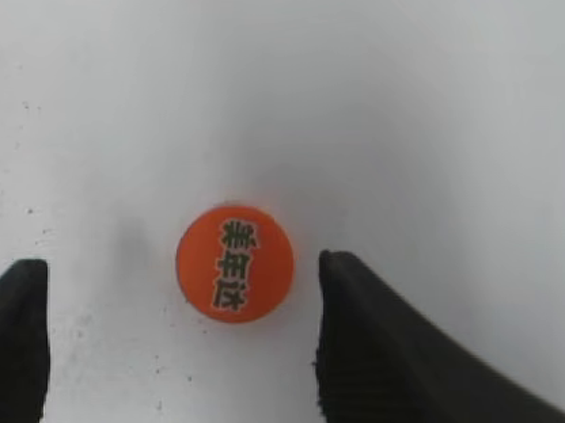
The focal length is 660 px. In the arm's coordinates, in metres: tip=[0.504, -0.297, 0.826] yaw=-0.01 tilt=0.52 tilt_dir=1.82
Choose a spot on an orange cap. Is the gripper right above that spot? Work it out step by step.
Orange cap: pixel (234, 259)
Spot straight below the gripper: (204, 288)
Gap right in the image ≈ 0.007 m
Gap up in the image ≈ 0.007 m
Image right, in the arm's axes = (cos(yaw), sin(yaw)) = (cos(-0.01), sin(-0.01)) = (1.000, -0.010)
Image up, in the arm's axes = (-sin(yaw), cos(yaw)) = (0.010, 1.000)
Move = gap right × image right + gap up × image up = 0.007 × (1.000, -0.010) + 0.007 × (0.010, 1.000) = (0.007, 0.007) m
Goal = tip + move = (0.504, -0.297) + (0.007, 0.007) = (0.511, -0.290) m
Distance to move = √(0.007² + 0.007²) = 0.010 m
Lined up (within 0.02 m)? 0.010 < 0.02, so yes
